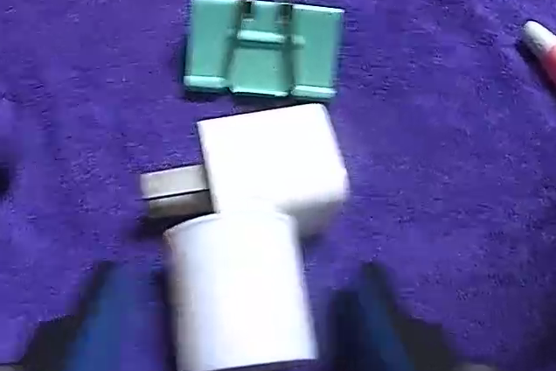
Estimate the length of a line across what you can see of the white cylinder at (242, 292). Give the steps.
True span ≈ 2.8 cm
Edge pixels: (169, 304), (304, 283)
Span in pixels = √((304 − 169)² + (304 − 283)²) = 137 px
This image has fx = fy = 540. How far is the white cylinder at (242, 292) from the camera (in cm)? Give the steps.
Depth = focal length × true span ÷ span in pixels = 540 × 2.8 ÷ 137 = 11.0 cm
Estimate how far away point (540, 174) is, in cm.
14.7
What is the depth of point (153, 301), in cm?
12.5
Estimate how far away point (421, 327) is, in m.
0.090
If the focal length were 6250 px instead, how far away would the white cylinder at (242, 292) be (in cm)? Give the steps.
Depth = focal length × true span ÷ span in pixels = 6250 × 2.8 ÷ 137 = 127.7 cm
